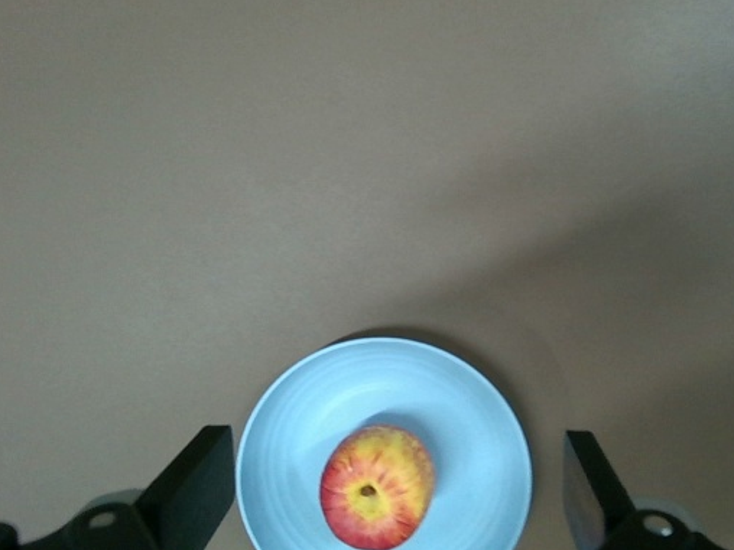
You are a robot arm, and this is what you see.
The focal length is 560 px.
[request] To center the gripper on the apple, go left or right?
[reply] Left.
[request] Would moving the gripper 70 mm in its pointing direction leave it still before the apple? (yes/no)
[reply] Yes.
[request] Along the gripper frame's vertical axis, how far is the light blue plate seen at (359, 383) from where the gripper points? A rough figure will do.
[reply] 49 mm down.
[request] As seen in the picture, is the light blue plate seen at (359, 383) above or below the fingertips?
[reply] Above.
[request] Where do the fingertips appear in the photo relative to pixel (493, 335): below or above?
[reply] Below.
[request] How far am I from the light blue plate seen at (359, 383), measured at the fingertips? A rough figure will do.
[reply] About 231 mm.
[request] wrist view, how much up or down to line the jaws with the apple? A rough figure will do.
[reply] 89 mm down.
